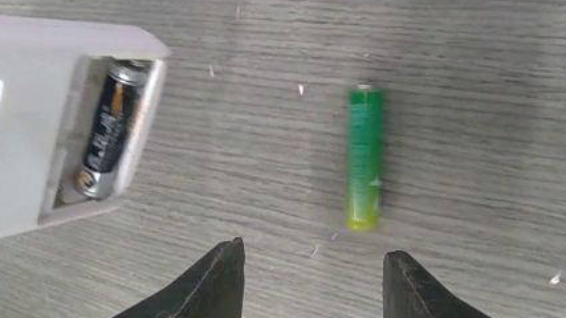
Query: How far are the gripper fingertips from the green battery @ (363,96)? Tell me briefly.
Result: Estimated at 5.1 centimeters.
